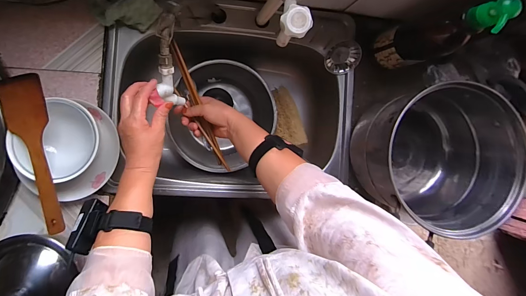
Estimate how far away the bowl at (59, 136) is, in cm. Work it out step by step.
Edge pixels: (5, 140), (99, 140)
Actual span ≈ 17.0 cm
Apparent span = 99 − 5 = 94 px
Focal length ≈ 270 px
Distance from the camera = focal length × actual span ÷ apparent span = 270 × 17.0 ÷ 94 = 48.8 cm
